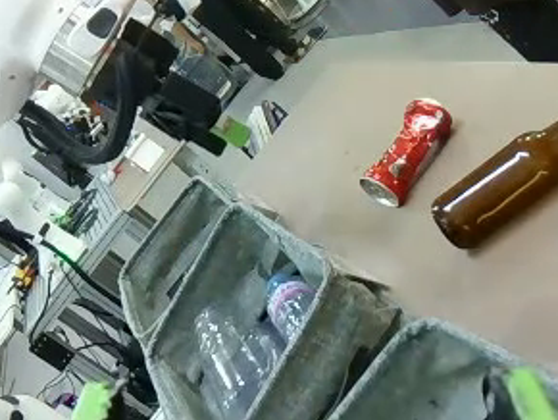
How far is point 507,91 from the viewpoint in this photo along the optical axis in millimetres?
730

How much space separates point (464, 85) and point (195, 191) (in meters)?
0.492

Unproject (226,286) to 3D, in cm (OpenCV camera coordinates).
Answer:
(-6.3, 9.0, 82.3)

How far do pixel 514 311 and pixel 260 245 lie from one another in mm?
370

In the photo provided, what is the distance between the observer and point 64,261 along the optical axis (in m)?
2.289

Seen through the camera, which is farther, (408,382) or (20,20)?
(20,20)

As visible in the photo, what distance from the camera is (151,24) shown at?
68.2 cm

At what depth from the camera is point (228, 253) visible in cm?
81.3

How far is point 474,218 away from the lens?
1.908 feet

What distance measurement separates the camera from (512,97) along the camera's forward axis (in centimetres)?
71.4

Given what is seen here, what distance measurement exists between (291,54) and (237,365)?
4.053 m

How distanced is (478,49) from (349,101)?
6.191 feet

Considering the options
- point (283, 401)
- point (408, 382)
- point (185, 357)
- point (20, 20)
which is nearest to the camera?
point (408, 382)

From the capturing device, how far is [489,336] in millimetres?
528

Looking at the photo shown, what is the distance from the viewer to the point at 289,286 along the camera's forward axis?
2.368ft

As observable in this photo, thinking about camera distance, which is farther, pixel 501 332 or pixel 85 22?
pixel 85 22

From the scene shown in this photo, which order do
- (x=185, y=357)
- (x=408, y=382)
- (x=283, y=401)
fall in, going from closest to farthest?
(x=408, y=382), (x=283, y=401), (x=185, y=357)

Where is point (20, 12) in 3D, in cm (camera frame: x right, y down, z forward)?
(-25.4, -19.1, 63.1)

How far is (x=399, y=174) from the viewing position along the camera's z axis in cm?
74.4

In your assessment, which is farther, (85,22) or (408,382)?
(85,22)

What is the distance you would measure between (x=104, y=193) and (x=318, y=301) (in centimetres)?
223.1

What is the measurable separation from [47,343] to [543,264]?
2196 mm

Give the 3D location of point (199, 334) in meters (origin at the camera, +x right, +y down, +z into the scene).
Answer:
(-0.096, 0.148, 0.820)
